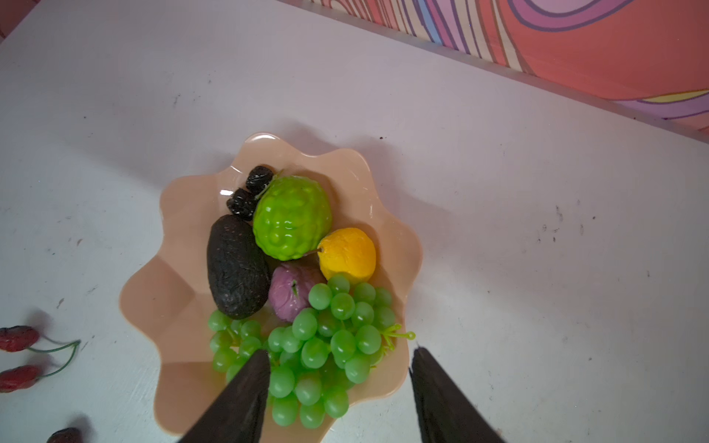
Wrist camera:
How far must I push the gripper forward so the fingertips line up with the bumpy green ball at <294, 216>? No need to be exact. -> 12 centimetres.
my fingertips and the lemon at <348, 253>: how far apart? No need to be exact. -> 12 centimetres.
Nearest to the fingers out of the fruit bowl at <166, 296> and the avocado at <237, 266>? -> The avocado.
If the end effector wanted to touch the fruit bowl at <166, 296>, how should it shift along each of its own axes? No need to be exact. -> Left 16 centimetres, down 7 centimetres, forward 11 centimetres.
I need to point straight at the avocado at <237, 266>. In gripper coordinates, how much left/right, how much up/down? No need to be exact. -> Left 9 centimetres, down 4 centimetres.
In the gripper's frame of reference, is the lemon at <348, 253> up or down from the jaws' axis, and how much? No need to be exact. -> Down 3 centimetres.
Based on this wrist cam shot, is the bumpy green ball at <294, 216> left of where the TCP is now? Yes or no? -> Yes.
